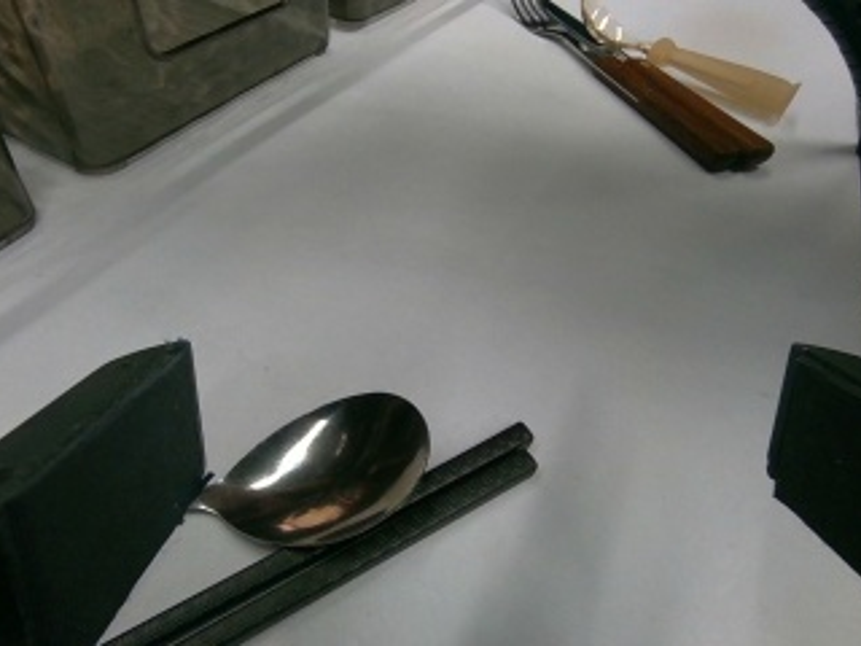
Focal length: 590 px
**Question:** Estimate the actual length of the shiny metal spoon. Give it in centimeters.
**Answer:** Based on the photo, the length of the shiny metal spoon is estimated at 5.0cm.

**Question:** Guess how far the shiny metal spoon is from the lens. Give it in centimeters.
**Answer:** The distance from the camera to the shiny metal spoon is 13.6cm.

